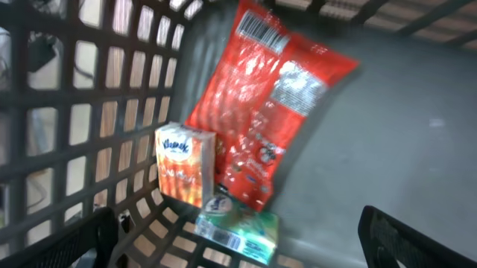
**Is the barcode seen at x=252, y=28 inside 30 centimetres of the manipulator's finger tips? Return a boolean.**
True

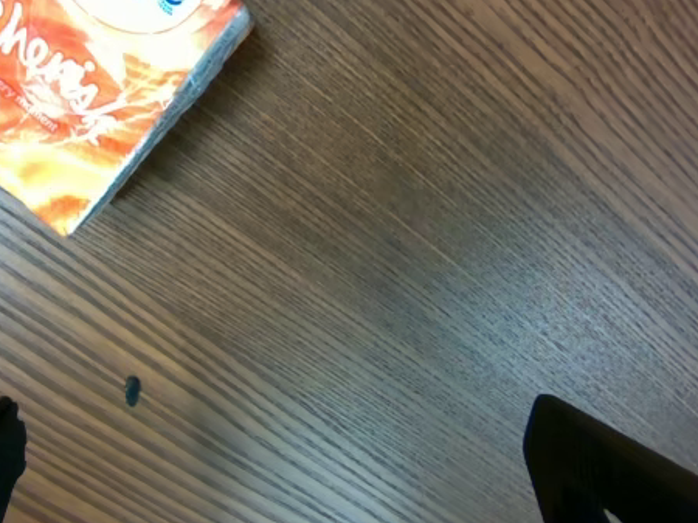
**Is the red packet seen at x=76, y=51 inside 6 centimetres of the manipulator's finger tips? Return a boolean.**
False

